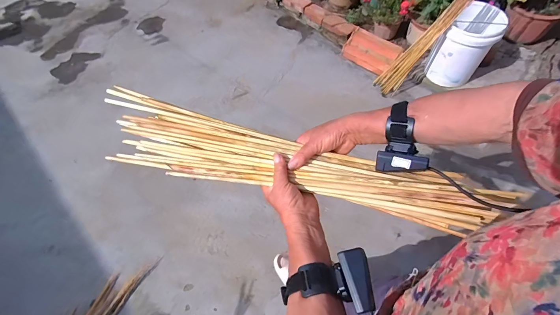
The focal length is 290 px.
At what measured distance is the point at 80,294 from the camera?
4.018ft

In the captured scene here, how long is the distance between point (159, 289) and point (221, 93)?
1.175 m

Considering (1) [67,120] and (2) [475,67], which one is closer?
(2) [475,67]

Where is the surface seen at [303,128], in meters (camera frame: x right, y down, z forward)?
(0.141, -0.174, 1.733)

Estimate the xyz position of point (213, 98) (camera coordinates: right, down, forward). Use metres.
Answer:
(-0.428, -0.385, 1.872)

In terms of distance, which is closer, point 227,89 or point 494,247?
point 494,247

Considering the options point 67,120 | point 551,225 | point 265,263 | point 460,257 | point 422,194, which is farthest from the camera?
point 67,120

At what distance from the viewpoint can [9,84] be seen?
193.7cm

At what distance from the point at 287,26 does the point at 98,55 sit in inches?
57.43

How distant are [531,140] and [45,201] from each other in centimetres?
188.8

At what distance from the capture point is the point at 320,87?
1.830 m

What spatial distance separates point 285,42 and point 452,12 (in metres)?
1.128

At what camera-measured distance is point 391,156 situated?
419 millimetres

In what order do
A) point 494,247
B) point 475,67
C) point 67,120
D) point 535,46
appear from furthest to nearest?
1. point 535,46
2. point 67,120
3. point 475,67
4. point 494,247

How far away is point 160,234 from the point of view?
1.379 meters

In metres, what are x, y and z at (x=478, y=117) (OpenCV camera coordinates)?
(0.231, -0.047, 0.336)

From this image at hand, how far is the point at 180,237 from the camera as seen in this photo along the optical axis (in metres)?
1.359

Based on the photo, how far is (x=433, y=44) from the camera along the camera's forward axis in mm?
1626

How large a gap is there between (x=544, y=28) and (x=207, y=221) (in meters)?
2.323

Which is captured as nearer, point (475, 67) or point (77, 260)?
point (77, 260)

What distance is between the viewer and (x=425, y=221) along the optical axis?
0.439 m

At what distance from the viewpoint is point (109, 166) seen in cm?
147.4

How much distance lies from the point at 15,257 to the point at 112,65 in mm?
1347
